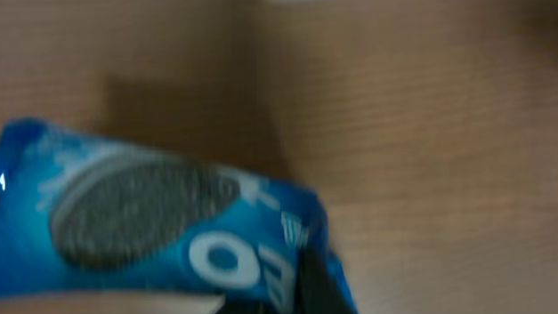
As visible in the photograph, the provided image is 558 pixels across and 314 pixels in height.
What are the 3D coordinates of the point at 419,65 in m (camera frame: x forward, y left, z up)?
(0.193, -0.095, 0.062)

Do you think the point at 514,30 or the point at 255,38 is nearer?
the point at 255,38

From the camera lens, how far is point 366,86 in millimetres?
187

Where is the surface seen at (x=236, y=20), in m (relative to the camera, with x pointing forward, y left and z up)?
(0.181, 0.027, 0.086)

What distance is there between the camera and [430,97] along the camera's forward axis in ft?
0.63

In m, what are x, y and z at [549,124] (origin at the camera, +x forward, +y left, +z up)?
(0.200, -0.191, 0.023)

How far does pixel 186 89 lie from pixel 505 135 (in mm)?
214

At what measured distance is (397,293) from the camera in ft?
0.58

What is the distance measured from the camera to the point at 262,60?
181 millimetres

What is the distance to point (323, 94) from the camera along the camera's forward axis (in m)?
0.18

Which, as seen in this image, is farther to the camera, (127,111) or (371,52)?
(371,52)

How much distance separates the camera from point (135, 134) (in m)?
0.17

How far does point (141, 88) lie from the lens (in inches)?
6.73

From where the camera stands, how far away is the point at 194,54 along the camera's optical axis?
0.578 ft

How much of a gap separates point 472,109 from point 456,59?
0.120ft

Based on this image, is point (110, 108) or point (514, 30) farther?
point (514, 30)

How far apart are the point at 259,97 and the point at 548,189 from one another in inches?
8.18

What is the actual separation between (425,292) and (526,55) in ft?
0.59

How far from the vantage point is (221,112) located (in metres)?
0.17

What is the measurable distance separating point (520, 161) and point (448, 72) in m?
0.08

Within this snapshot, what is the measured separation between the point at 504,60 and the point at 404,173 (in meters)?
0.11
